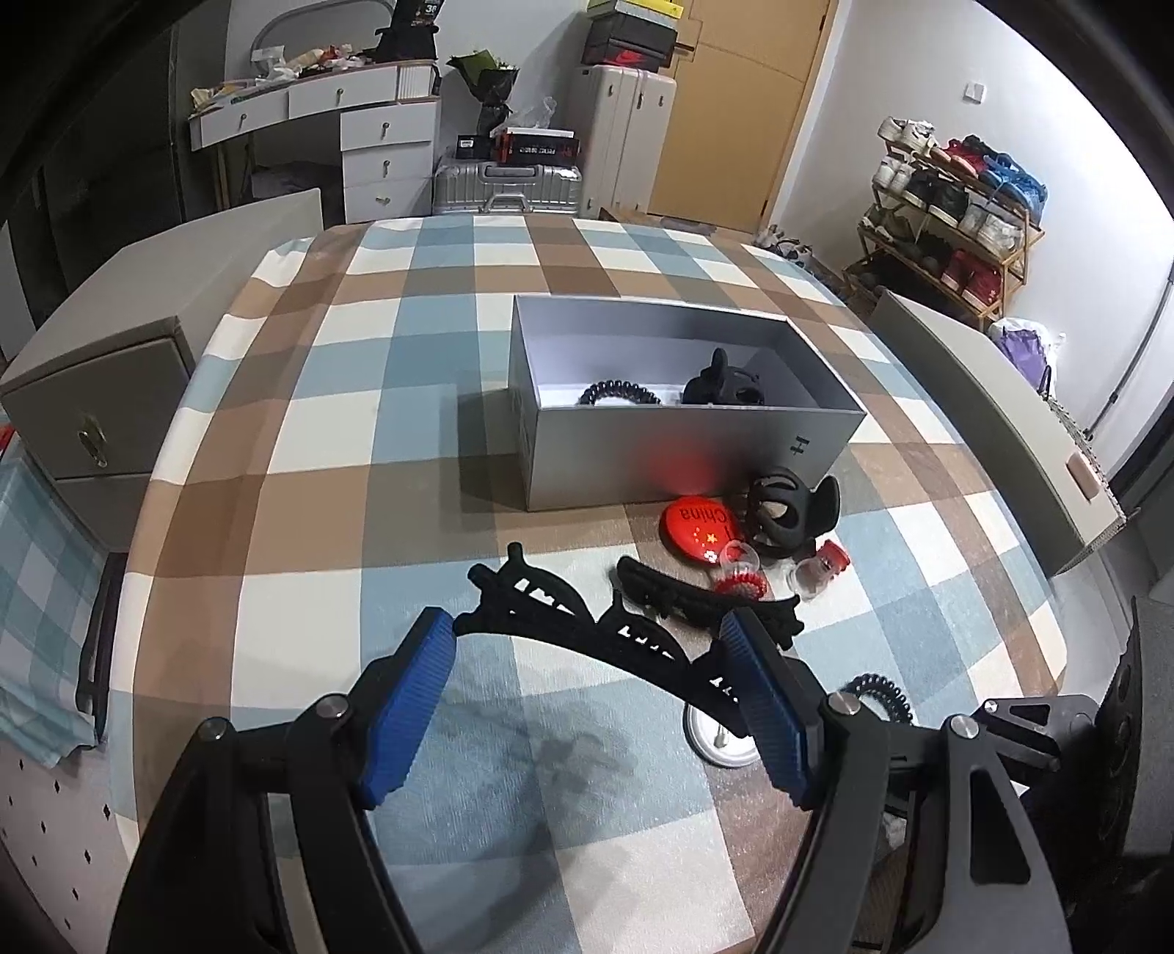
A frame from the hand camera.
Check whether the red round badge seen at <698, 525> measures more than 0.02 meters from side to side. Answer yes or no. yes
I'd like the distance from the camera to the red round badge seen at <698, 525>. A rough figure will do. That's 0.22 meters.
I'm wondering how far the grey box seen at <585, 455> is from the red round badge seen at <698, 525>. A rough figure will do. Around 0.07 meters.
